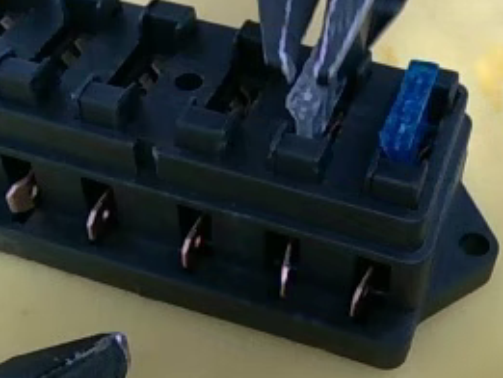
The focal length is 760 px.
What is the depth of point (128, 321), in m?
0.133
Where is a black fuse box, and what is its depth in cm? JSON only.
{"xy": [105, 137], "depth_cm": 12.0}
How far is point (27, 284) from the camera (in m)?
0.137
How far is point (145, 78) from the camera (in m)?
0.134
